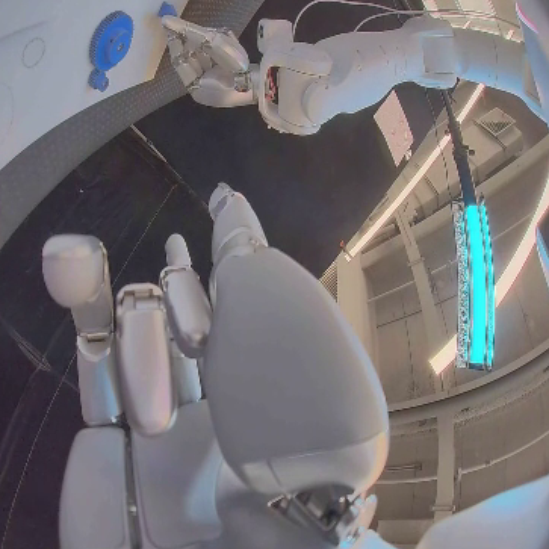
pixel (x=387, y=214) z distance from camera = 7.4 feet
3D dist pixel (x=322, y=241) to pixel (x=209, y=114) = 2.7 feet
lens-to-pixel (x=112, y=220) distance = 2.0 feet
depth of pixel (x=209, y=114) = 2.7 feet
point-to-point distance pixel (x=334, y=248)–pixel (x=386, y=272) = 6.7 feet
less depth (pixel (x=334, y=248) vs pixel (x=386, y=272)) = pixel (x=334, y=248)
which farther pixel (x=321, y=147) vs pixel (x=322, y=241) = pixel (x=322, y=241)
